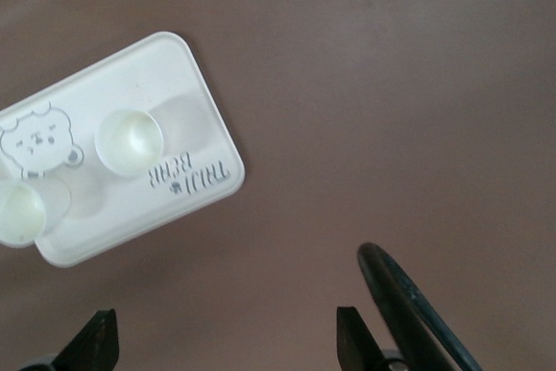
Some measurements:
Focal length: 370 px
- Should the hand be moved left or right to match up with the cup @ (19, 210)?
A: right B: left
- B
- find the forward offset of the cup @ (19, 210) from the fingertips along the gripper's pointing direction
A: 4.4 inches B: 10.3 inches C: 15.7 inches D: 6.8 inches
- B
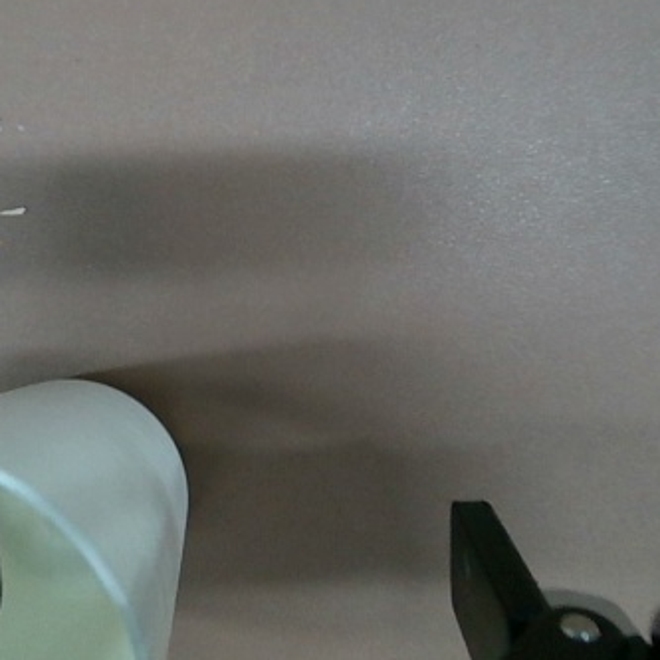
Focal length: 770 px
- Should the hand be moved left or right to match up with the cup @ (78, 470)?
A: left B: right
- A
